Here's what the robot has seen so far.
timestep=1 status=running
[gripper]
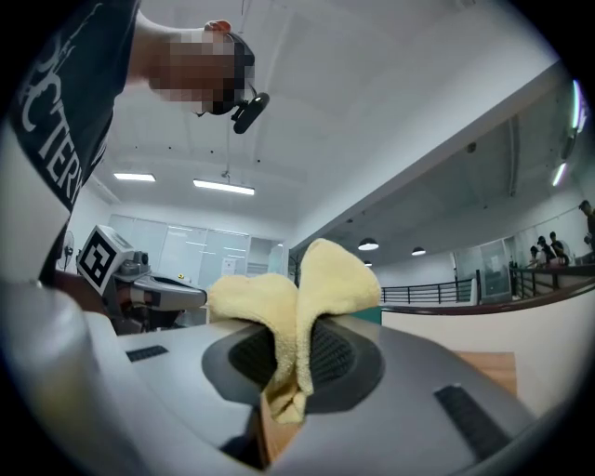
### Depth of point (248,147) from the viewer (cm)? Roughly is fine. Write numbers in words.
Two hundred forty-eight centimetres.

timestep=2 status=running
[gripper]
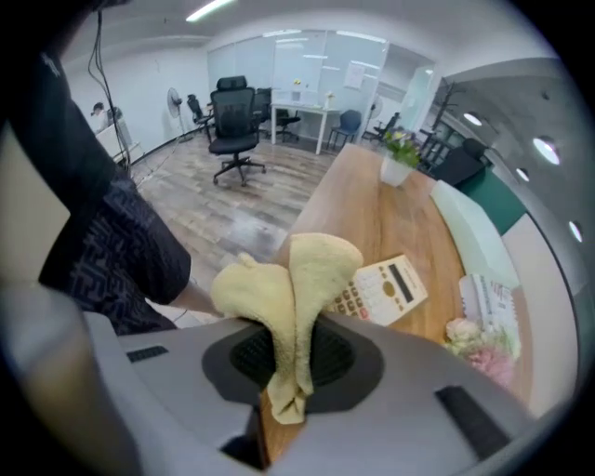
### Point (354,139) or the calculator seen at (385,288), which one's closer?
The calculator seen at (385,288).

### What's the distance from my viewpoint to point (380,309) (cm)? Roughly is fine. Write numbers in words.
Fourteen centimetres.

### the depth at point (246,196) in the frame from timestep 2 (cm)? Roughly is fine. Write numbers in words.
One hundred thirty-four centimetres.

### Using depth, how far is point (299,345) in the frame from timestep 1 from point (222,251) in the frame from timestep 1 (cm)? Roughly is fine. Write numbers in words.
Three hundred forty-five centimetres.

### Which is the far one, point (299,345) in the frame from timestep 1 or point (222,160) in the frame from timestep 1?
Point (222,160) in the frame from timestep 1.

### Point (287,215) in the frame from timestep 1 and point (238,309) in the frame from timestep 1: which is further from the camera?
Point (287,215) in the frame from timestep 1.

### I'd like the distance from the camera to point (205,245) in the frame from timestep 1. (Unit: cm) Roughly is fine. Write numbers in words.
Two hundred ninety-three centimetres.

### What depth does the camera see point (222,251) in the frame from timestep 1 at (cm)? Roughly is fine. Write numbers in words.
Three hundred four centimetres.

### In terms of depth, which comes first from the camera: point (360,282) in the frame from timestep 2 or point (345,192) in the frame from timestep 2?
Point (360,282) in the frame from timestep 2.

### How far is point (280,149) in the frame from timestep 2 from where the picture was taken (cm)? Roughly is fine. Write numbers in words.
Two hundred twelve centimetres.

